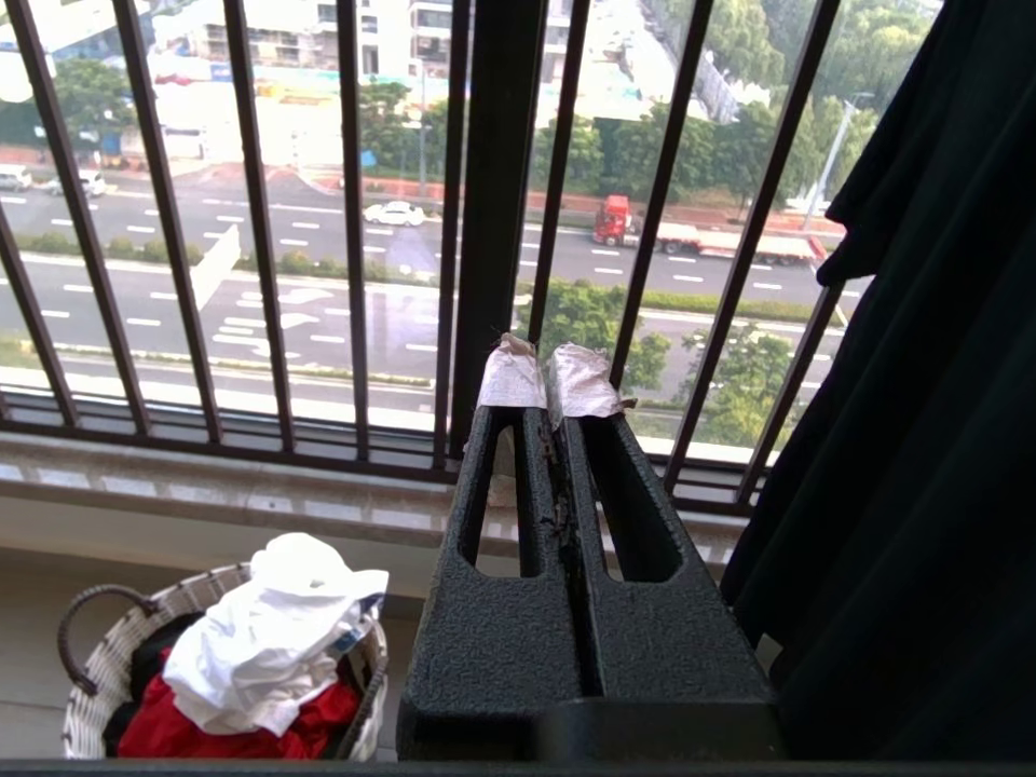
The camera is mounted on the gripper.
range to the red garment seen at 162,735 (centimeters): 82.8
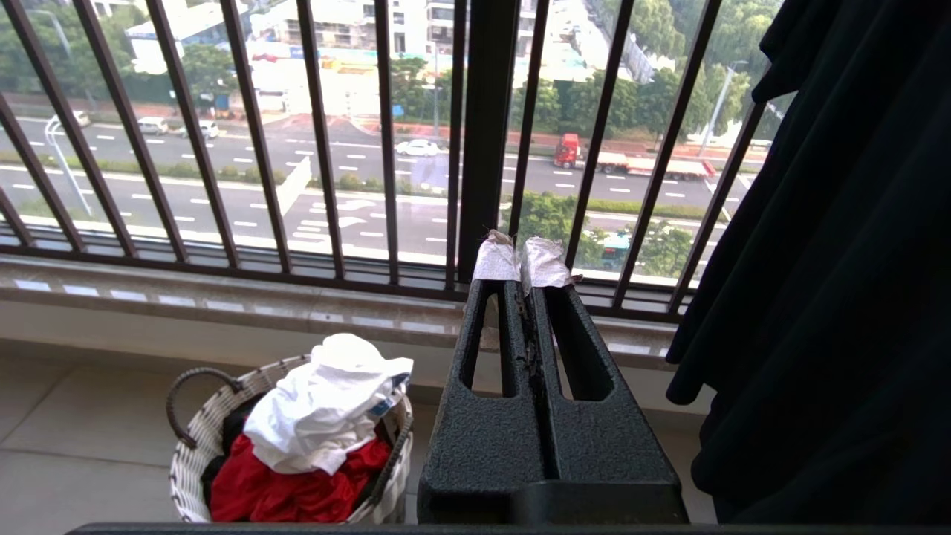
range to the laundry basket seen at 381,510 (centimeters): 76.2
